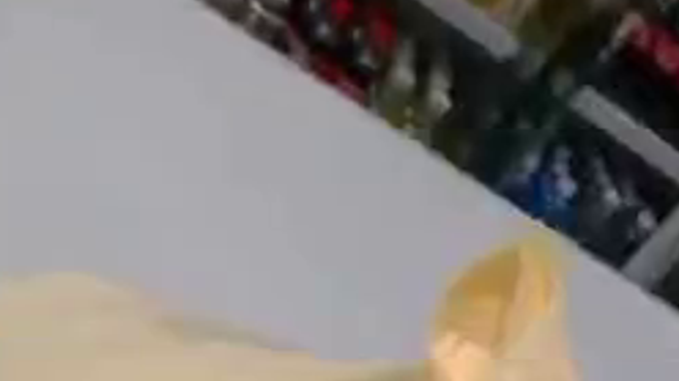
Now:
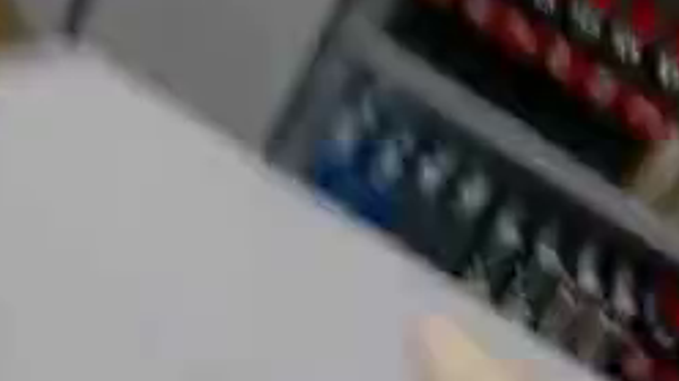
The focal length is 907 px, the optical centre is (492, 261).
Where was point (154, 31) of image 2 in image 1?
out of view
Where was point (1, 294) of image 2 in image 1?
out of view
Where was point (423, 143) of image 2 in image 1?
out of view
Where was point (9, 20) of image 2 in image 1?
out of view
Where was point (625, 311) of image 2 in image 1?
out of view
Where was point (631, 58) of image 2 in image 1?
out of view
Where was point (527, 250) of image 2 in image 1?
out of view
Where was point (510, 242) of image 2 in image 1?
out of view
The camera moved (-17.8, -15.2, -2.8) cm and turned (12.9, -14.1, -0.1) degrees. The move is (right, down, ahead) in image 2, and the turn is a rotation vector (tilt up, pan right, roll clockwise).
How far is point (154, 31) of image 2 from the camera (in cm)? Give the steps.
Same point in image 1: out of view, so can't triangulate
Depth ≈ 196.3 cm
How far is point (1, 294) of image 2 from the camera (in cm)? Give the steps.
Same point in image 1: out of view, so can't triangulate
Depth ≈ 39.0 cm
